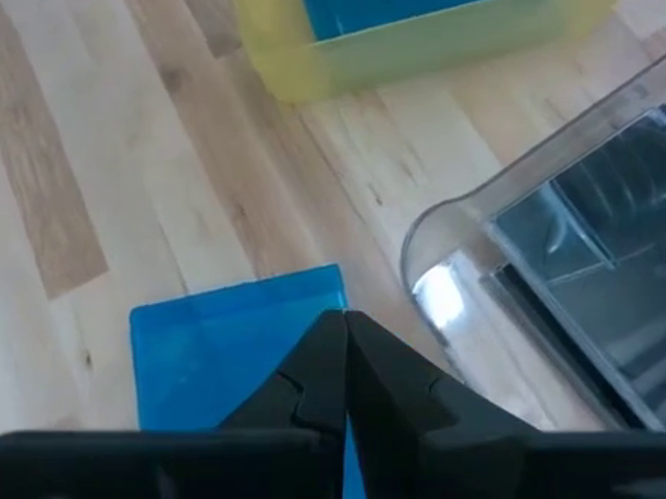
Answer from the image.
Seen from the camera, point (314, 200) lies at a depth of 0.329 m.
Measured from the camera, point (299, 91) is 0.334 m away.
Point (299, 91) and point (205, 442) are 0.324 m apart.
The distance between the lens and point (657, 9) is 0.357 m.
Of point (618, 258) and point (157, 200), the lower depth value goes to point (618, 258).
